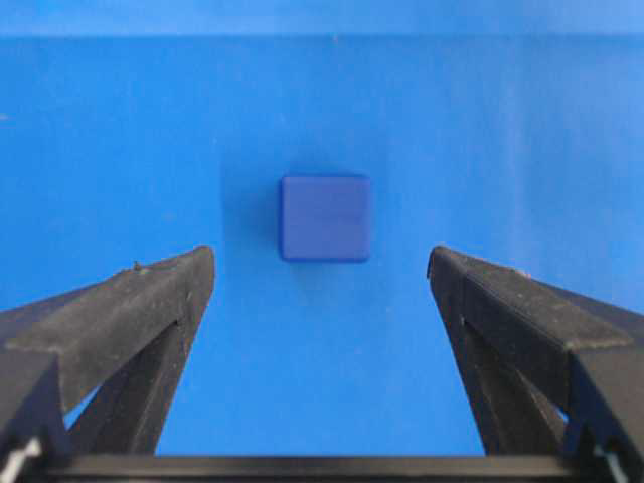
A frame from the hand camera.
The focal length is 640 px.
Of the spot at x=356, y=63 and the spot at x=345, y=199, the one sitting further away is the spot at x=356, y=63.
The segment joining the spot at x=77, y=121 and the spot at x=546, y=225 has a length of 9 inches.
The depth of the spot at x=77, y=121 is 12 inches.
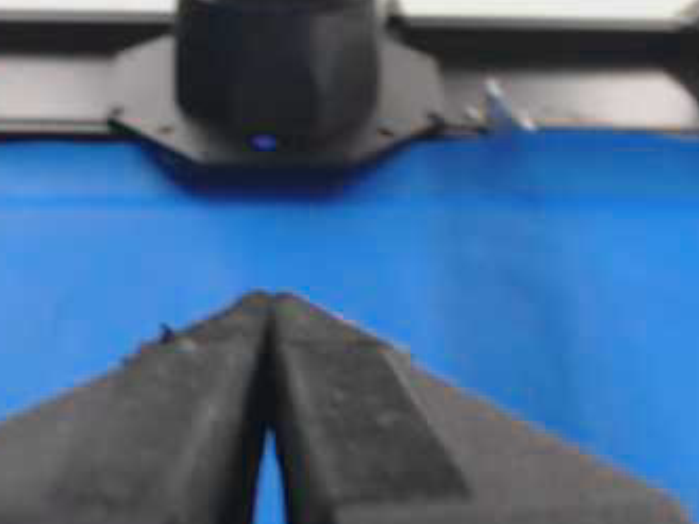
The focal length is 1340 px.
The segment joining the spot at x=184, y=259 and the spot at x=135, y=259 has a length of 1 inch.
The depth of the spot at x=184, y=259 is 27 inches.
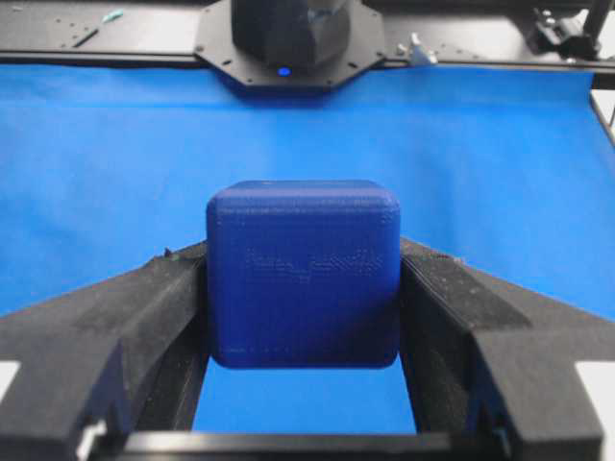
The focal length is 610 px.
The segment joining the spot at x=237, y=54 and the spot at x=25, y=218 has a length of 10 inches.
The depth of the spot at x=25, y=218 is 20 inches.
